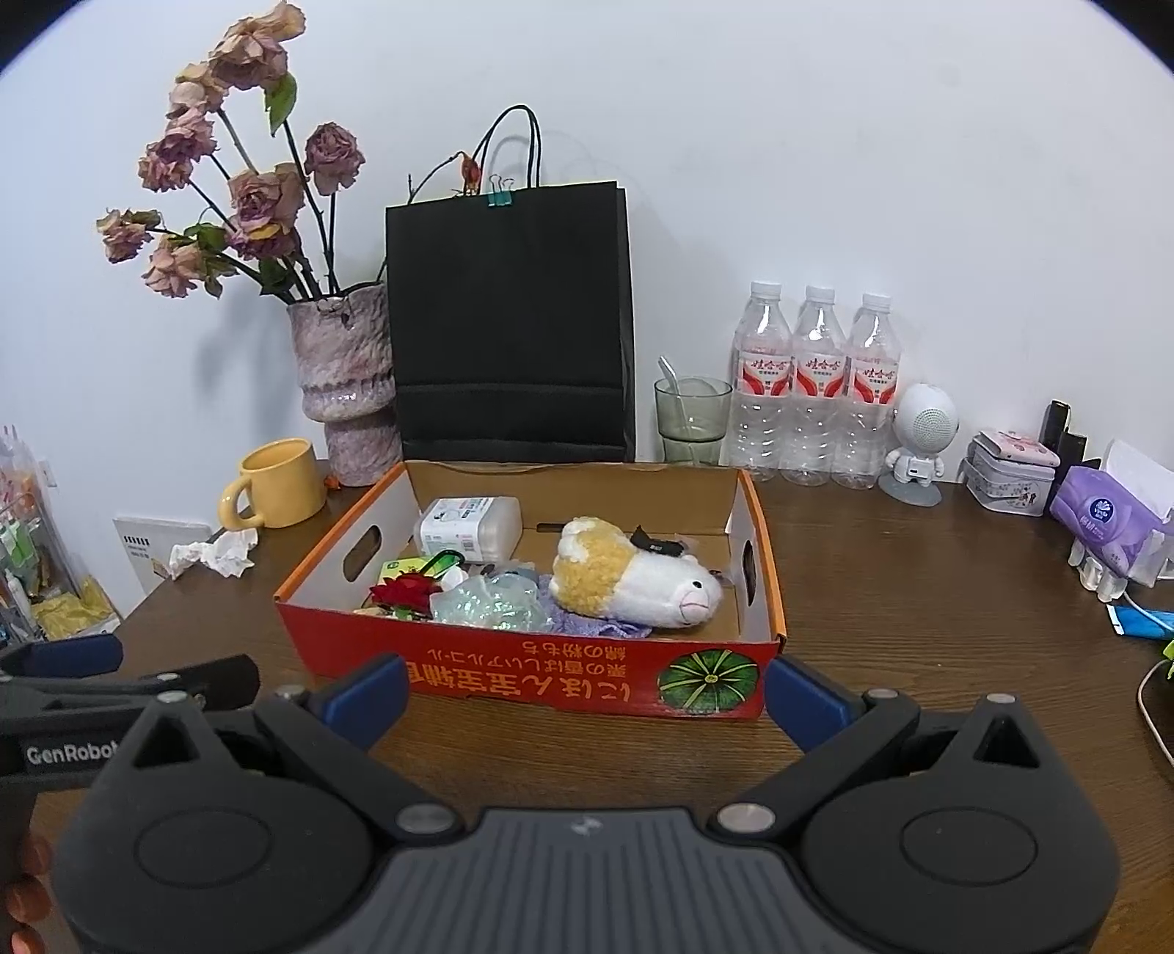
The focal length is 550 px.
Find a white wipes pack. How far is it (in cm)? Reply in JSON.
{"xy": [470, 525], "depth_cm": 45.7}
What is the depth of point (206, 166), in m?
0.527
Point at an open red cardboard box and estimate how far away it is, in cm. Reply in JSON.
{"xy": [514, 672], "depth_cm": 32.0}
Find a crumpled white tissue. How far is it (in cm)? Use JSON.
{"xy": [217, 555], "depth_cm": 49.1}
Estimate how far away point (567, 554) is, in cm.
37.1
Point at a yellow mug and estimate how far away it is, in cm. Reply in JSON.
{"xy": [276, 485], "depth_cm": 53.5}
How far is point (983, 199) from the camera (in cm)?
42.0
